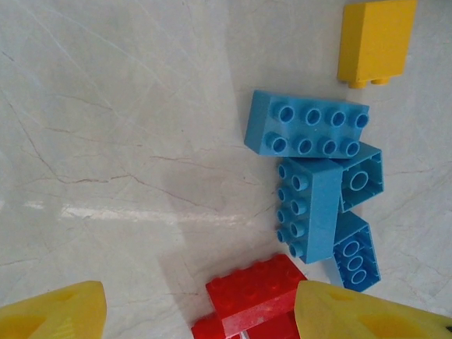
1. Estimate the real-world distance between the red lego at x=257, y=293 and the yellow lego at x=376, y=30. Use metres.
Approx. 0.164 metres.
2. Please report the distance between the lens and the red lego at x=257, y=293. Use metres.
Approx. 0.197 metres.
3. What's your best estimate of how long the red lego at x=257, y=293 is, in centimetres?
Approx. 6.1 centimetres.
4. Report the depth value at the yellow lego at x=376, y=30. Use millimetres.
Approx. 155 millimetres.
